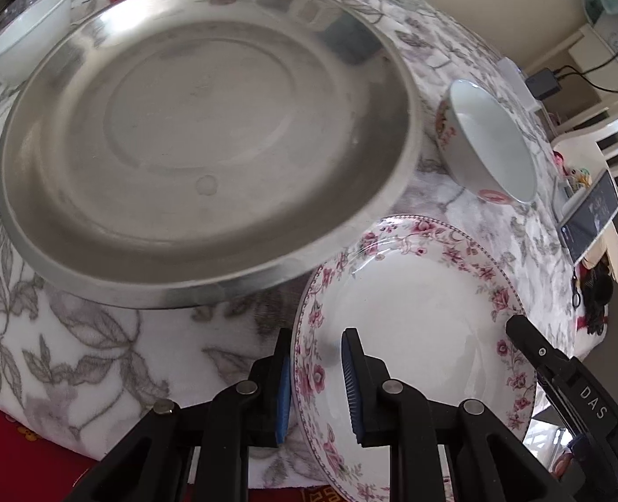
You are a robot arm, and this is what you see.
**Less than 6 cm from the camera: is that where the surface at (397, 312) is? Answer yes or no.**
no

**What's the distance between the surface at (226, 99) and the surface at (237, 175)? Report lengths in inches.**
approximately 2.0 in

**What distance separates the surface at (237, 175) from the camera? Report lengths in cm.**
approximately 12.3 cm

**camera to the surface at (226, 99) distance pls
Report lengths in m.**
approximately 0.128 m

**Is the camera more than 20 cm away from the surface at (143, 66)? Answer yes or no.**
no

